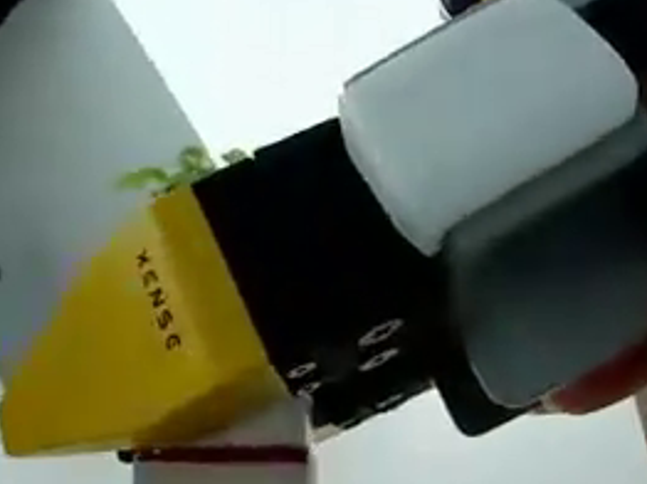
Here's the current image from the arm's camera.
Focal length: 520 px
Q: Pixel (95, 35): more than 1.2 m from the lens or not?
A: yes
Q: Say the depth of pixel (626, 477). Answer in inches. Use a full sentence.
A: The range from the camera to pixel (626, 477) is 10.2 in.
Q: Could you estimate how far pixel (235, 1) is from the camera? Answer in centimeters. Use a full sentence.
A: The distance between the lens and pixel (235, 1) is 229.2 cm.
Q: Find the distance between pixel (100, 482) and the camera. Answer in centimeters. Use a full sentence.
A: Pixel (100, 482) lies at roughly 56.4 cm from the camera.
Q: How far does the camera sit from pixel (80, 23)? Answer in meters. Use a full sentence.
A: The z-distance from the camera to pixel (80, 23) is 2.439 m.
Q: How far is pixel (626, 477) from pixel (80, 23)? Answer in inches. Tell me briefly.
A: Straight-line distance, pixel (626, 477) to pixel (80, 23): 115.2 in.
